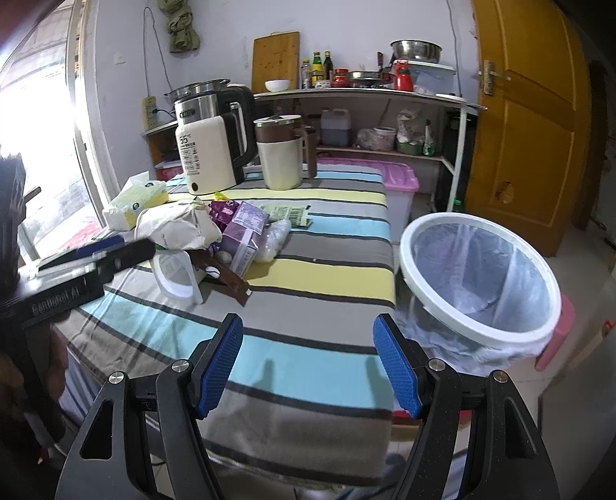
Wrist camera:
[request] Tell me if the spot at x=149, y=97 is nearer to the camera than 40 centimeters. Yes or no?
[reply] no
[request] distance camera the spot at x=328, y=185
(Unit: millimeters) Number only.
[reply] 437
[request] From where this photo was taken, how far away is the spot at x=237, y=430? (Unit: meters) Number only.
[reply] 0.124
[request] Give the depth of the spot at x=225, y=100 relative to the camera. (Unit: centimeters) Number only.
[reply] 37.4
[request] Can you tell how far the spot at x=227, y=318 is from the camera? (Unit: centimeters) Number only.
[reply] 10.9
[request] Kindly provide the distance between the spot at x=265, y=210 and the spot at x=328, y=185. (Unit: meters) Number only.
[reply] 0.164
